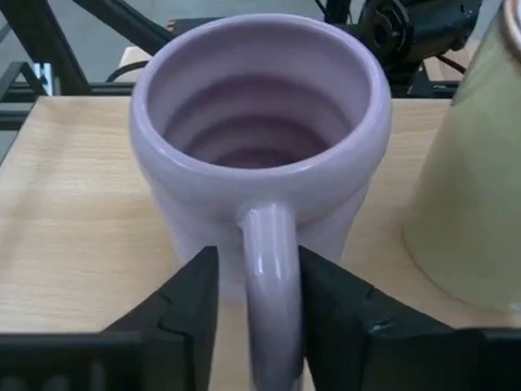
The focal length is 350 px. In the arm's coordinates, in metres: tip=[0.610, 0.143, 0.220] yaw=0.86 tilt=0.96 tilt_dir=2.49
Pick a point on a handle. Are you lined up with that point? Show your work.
Handle: at (268, 222)
Spot straight below the gripper: (252, 256)
Error right in the picture: about 0.004 m
Error up in the picture: about -0.002 m
Picture right, in the arm's axes = (cos(yaw), sin(yaw)) = (cos(0.86), sin(0.86)) = (0.652, 0.758)
Picture up, in the arm's axes = (-sin(yaw), cos(yaw)) = (-0.758, 0.652)
Move = error right * picture right + error up * picture up = 0.004 * (0.652, 0.758) + (-0.002) * (-0.758, 0.652) = (0.004, 0.002) m
Goal = tip + move = (0.610, 0.143) + (0.004, 0.002) = (0.614, 0.145) m
Distance to move = sqrt(0.004^2 + 0.002^2) = 0.004 m
Lined up (within 0.02 m)? 0.004 < 0.02, so yes
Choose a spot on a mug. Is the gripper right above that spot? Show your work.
Mug: at (483, 227)
Spot straight below the gripper: (252, 256)
Error right in the picture: about 0.086 m
Error up in the picture: about 0.017 m
Picture right, in the arm's axes = (cos(yaw), sin(yaw)) = (cos(0.86), sin(0.86)) = (0.652, 0.758)
Picture up, in the arm's axes = (-sin(yaw), cos(yaw)) = (-0.758, 0.652)
Move = error right * picture right + error up * picture up = 0.086 * (0.652, 0.758) + 0.017 * (-0.758, 0.652) = (0.043, 0.076) m
Goal = tip + move = (0.610, 0.143) + (0.043, 0.076) = (0.653, 0.219) m
Distance to move = sqrt(0.043^2 + 0.076^2) = 0.087 m
Lined up (within 0.02 m)? 0.087 >= 0.02, so no
